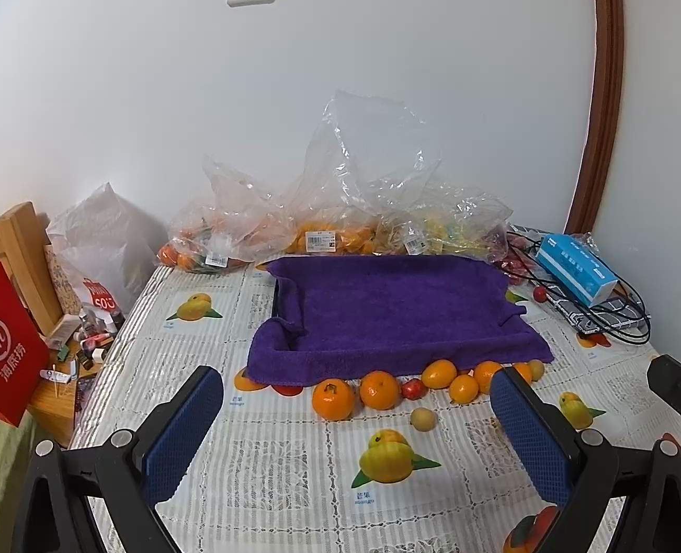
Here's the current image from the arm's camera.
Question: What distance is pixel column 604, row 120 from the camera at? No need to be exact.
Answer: 0.50 meters

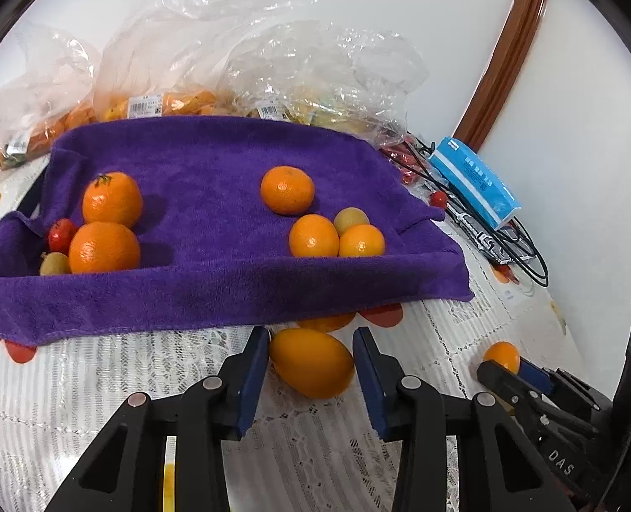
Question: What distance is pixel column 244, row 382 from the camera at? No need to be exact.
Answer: 0.07 meters

